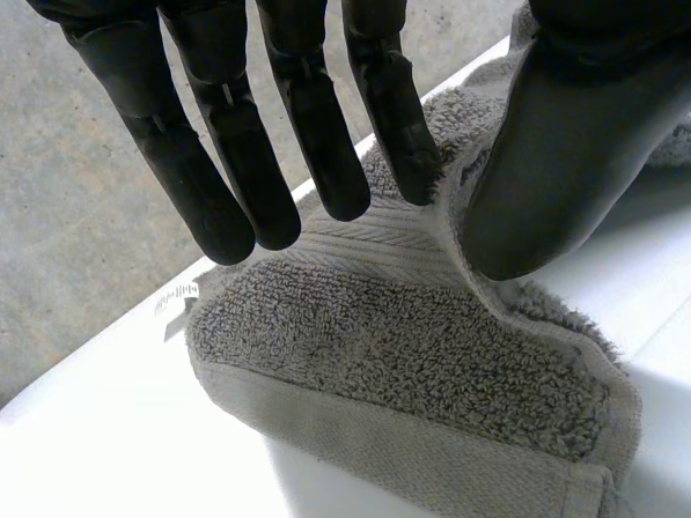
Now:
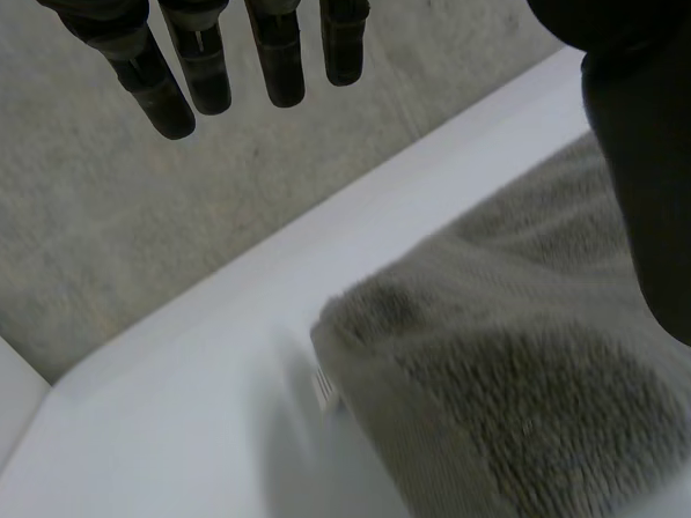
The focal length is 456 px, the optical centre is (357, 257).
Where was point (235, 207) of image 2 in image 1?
[176, 221]
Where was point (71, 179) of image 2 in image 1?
[1, 204]
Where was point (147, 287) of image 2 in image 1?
[90, 307]
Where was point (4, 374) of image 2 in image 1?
out of view
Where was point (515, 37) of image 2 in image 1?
[448, 35]
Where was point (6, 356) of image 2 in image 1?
out of view
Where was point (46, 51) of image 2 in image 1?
out of view
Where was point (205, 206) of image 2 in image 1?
[144, 222]
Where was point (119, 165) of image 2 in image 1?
[51, 187]
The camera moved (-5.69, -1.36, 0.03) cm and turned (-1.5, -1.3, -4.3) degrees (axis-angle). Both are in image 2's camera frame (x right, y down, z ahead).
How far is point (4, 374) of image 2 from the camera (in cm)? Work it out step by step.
In image 1: out of view, so can't triangulate
Depth ≈ 46.7 cm
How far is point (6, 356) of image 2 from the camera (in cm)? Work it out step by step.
In image 1: out of view, so can't triangulate
Depth ≈ 48.9 cm
